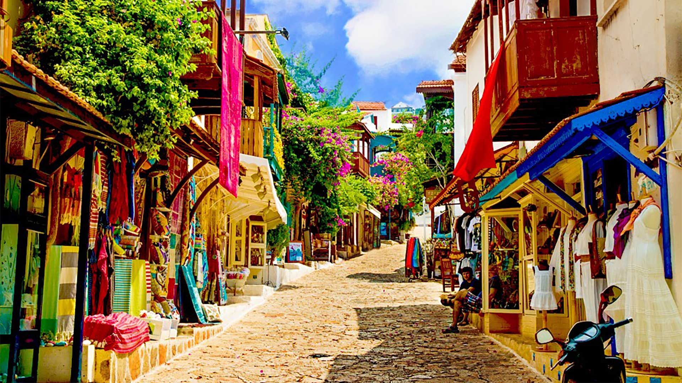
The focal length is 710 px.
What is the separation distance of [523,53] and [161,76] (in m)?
5.02

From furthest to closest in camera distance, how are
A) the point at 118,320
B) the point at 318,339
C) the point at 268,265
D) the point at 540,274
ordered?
the point at 268,265, the point at 318,339, the point at 540,274, the point at 118,320

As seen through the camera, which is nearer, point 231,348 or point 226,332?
point 231,348

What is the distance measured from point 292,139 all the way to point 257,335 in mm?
15051

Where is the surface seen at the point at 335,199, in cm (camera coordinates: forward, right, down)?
(3147, -24, 35)

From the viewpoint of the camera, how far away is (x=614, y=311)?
287 inches

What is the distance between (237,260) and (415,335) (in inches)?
387

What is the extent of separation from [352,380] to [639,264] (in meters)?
4.13

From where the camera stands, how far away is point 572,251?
9.50 m

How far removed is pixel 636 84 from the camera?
800cm

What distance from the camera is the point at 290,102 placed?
28.9 m

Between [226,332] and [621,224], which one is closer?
[621,224]

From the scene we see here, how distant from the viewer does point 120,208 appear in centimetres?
1022

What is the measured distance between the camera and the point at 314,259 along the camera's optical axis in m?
35.8

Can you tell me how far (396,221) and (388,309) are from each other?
135ft

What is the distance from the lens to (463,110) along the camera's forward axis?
2803 centimetres

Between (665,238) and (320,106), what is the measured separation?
26583mm

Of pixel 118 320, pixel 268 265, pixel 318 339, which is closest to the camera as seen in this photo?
pixel 118 320

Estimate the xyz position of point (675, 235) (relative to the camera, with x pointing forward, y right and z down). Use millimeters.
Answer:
(6664, 3130, 411)

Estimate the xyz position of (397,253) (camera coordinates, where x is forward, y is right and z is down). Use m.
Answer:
(45.22, 3.60, 3.96)

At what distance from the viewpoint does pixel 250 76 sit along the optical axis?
17.7m

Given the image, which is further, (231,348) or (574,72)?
(231,348)

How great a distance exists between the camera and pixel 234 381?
9.28 meters
